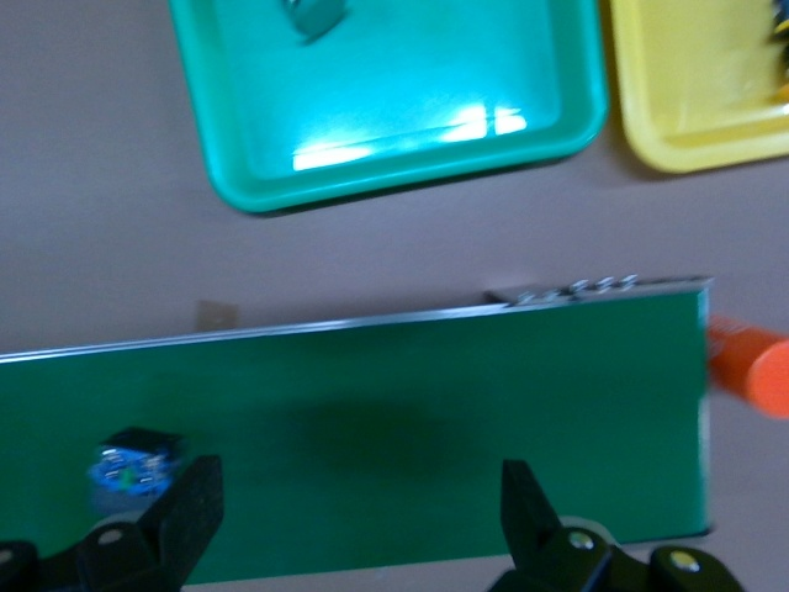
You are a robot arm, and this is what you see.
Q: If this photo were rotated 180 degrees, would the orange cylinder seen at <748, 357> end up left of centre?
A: yes
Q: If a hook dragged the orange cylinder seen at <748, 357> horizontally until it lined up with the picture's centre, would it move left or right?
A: left
